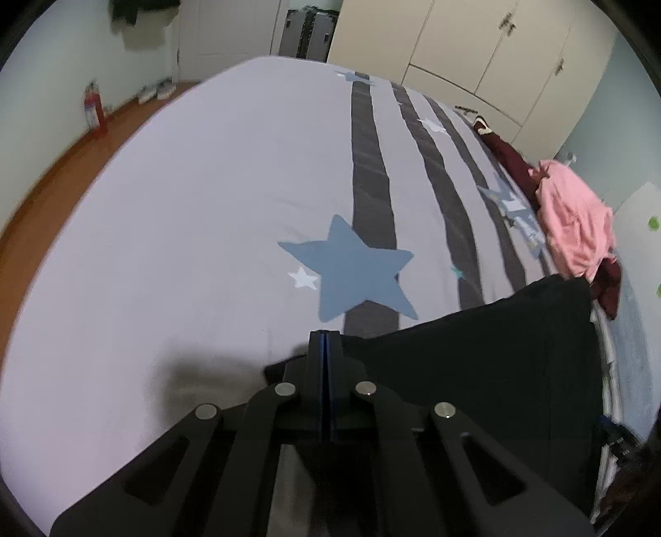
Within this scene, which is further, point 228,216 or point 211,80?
point 211,80

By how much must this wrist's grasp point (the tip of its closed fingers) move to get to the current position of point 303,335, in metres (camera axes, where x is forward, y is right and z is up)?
(0.032, -0.013, -0.008)

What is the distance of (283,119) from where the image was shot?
309 millimetres

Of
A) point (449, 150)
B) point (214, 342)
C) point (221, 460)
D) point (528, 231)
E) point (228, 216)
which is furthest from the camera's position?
point (449, 150)

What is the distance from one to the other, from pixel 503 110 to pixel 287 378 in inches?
65.32

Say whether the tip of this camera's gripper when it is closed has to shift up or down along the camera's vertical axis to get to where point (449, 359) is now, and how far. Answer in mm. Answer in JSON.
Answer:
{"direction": "down", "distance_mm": 26}

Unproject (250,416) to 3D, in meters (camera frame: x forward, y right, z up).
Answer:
(0.064, -0.022, -0.043)

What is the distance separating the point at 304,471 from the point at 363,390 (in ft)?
0.294

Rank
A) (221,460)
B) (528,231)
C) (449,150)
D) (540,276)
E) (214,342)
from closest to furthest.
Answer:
1. (221,460)
2. (214,342)
3. (540,276)
4. (528,231)
5. (449,150)

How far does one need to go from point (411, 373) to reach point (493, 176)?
43.6 cm

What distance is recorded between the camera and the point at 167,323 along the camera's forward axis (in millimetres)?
144

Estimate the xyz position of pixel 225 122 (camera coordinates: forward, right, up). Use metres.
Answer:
(0.284, -0.134, 0.202)

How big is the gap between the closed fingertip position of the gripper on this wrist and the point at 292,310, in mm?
46

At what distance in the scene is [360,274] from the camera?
0.198 metres

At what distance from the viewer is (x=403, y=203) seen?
0.845 ft

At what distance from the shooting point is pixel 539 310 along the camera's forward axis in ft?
0.575

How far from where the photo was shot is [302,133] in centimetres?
29.6

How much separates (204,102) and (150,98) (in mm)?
1681

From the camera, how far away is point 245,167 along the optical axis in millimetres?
239

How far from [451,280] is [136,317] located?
262 mm

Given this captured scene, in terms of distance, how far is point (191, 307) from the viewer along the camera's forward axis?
0.155 metres

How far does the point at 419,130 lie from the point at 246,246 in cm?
39.5

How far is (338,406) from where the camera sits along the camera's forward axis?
0.240ft

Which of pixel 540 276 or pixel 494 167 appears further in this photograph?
pixel 494 167

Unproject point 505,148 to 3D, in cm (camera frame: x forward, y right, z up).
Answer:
(43.0, 42.7, 28.6)

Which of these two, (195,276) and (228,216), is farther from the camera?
(228,216)

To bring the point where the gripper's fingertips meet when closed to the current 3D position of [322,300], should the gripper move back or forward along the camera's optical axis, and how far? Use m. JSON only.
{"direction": "forward", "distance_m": 0.049}
